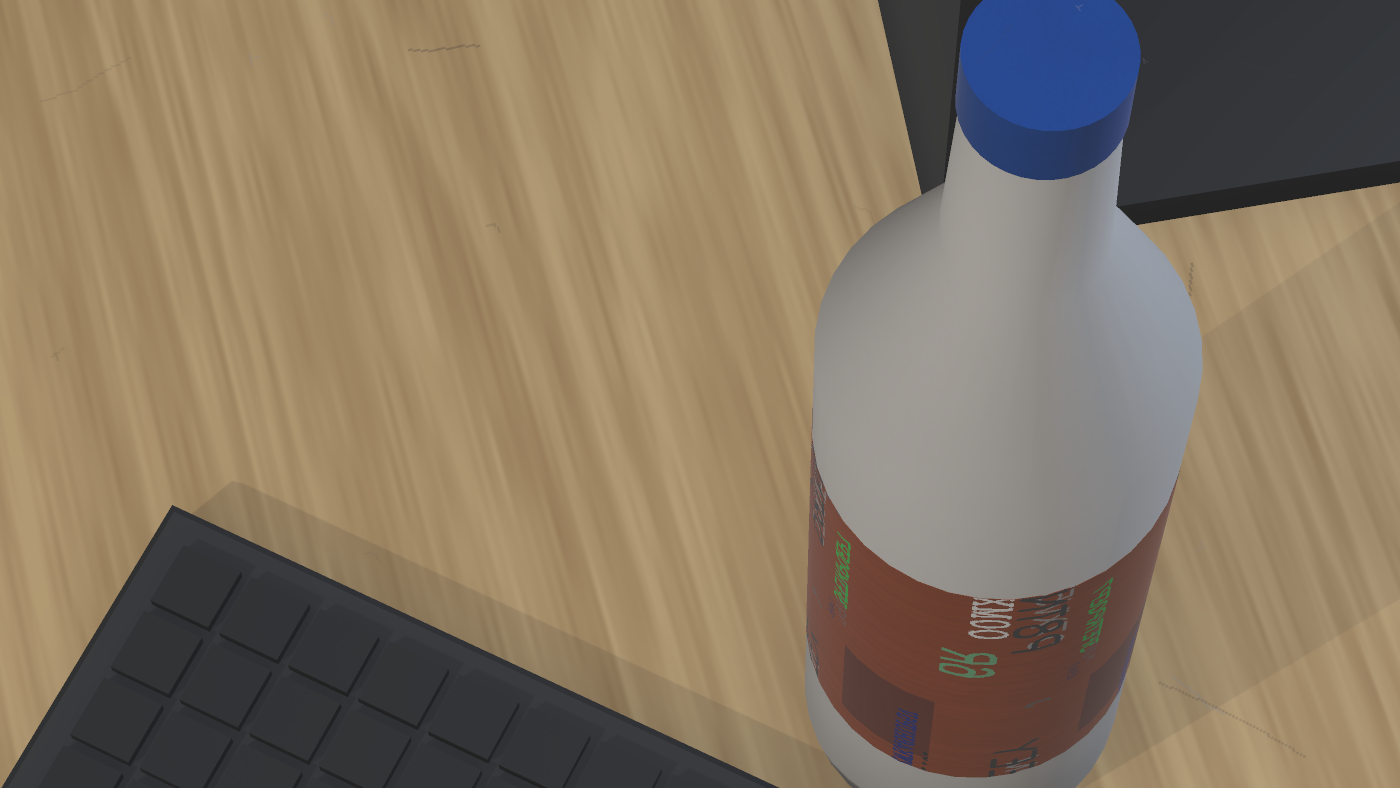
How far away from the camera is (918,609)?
733 millimetres

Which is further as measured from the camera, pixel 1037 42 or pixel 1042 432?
pixel 1042 432

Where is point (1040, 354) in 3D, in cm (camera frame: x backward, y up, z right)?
(-65.6, 0.7, 6.2)

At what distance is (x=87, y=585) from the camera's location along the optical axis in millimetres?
884

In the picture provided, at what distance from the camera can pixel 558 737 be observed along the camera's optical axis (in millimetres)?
848

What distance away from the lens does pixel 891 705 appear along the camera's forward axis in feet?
2.594

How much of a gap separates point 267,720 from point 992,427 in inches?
9.88

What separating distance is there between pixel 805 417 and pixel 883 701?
12.6cm

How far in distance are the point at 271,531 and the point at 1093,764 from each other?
21.0cm

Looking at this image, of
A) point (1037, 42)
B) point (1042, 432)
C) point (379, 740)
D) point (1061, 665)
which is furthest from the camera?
point (379, 740)

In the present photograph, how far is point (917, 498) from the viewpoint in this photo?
68.6 cm

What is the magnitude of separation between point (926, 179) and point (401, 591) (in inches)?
6.67

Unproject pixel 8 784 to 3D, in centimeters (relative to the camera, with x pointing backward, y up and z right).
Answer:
(-84.8, -9.2, -16.4)

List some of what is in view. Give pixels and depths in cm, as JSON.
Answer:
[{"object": "bottle", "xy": [997, 430], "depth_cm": 66.9}]

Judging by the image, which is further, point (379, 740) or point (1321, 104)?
point (1321, 104)

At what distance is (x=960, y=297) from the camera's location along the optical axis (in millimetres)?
652

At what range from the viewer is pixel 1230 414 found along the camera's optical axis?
35.38 inches

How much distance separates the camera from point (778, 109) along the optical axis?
938 mm
